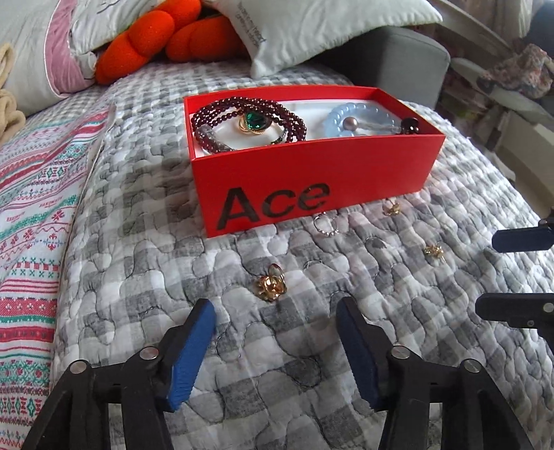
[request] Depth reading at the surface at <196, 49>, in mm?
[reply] 461
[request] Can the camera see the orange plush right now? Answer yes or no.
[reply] Yes.
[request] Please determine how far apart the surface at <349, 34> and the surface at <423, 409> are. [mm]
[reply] 497
